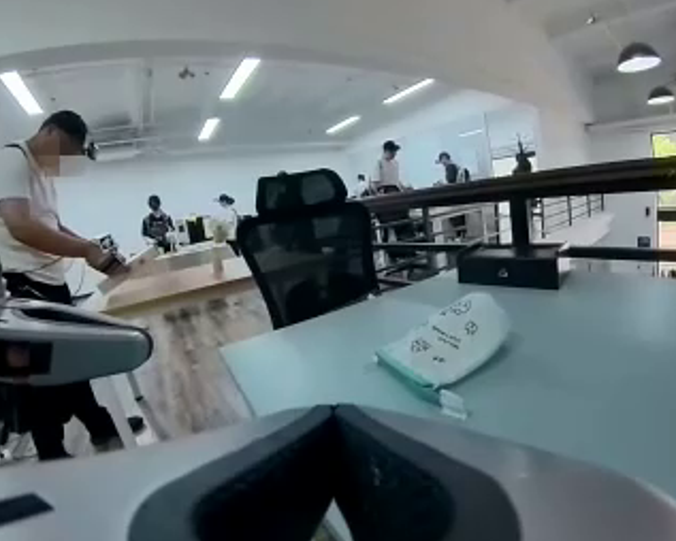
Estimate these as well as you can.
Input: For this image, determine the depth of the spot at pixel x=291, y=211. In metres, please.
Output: 1.19
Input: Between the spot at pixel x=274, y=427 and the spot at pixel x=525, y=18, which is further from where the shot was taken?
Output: spot at pixel x=525, y=18
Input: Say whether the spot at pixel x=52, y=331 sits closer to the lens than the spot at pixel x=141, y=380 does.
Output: yes
